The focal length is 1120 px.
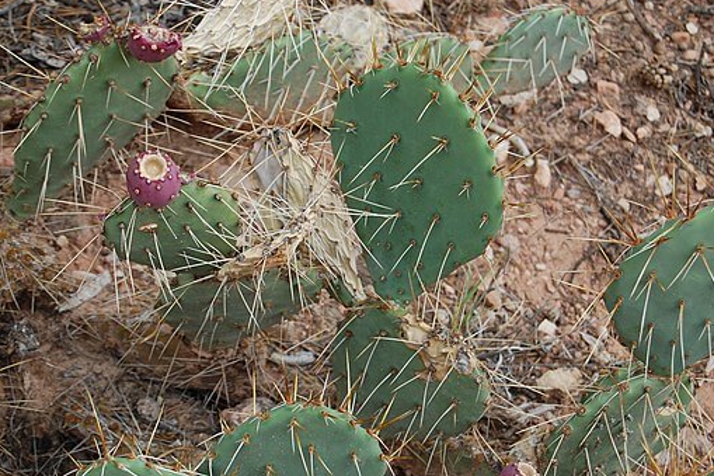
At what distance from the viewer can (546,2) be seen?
333 centimetres

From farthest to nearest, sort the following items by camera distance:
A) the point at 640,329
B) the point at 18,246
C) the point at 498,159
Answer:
1. the point at 498,159
2. the point at 18,246
3. the point at 640,329

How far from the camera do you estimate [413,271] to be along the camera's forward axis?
2.07 meters

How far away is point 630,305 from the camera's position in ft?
6.21

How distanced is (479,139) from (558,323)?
97cm

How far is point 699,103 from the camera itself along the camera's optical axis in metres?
3.24

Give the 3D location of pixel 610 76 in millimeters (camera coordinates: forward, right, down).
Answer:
(3239, 737, -468)

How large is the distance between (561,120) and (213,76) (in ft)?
3.56

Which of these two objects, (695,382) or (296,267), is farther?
(695,382)

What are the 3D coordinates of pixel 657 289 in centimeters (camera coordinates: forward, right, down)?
(187, 50, 9)

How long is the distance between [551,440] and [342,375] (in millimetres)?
417

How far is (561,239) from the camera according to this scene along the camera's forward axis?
288cm

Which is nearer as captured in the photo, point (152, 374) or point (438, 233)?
point (438, 233)

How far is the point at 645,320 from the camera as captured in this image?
190 cm

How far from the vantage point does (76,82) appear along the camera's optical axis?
6.73ft

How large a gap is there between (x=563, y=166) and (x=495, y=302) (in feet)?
1.82

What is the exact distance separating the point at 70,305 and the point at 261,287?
498 millimetres

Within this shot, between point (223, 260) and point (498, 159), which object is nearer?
point (223, 260)

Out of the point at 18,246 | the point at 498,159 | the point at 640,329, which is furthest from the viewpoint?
the point at 498,159

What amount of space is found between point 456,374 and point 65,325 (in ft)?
2.77

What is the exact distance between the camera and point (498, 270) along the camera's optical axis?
276 cm

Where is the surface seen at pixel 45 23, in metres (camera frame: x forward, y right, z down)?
(2.88, -0.79, -0.55)

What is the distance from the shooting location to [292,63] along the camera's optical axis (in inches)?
99.1
